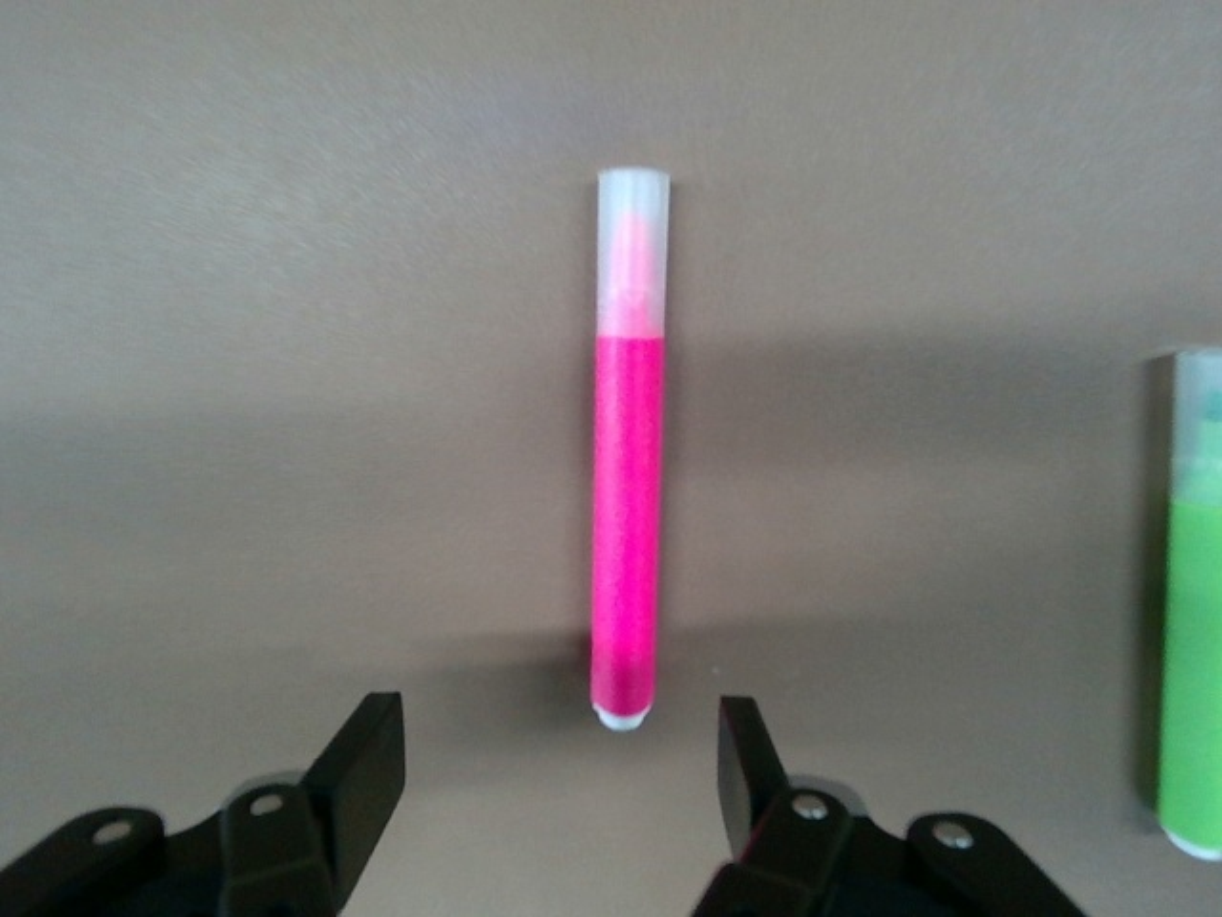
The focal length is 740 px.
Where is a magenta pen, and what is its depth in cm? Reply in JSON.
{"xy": [629, 444], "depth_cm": 16.9}
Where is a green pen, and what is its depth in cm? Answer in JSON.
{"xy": [1194, 602], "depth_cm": 17.7}
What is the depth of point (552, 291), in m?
0.172
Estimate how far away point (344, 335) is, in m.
0.175
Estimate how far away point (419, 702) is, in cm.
19.6
